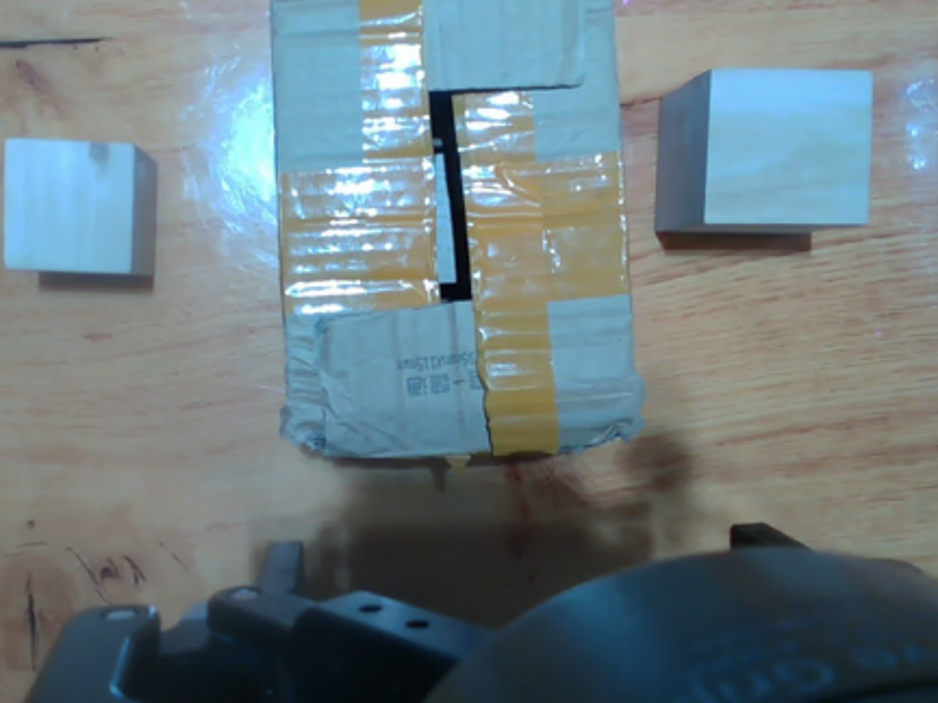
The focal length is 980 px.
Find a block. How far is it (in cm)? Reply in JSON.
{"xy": [763, 126], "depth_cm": 36.3}
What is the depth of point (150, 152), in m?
0.423
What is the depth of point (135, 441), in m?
0.426
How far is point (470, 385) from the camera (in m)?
0.312
